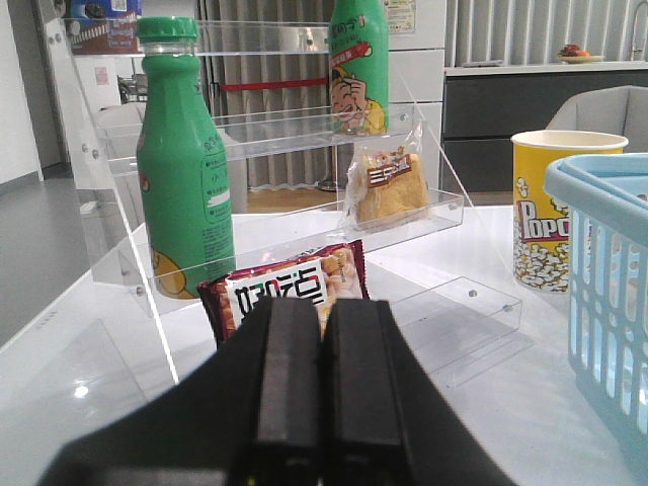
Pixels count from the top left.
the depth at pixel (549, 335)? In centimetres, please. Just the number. 50.6
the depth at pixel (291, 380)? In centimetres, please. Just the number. 8.6
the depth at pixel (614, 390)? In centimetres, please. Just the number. 36.5
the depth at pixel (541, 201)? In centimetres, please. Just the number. 56.2
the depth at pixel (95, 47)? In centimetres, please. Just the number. 44.6
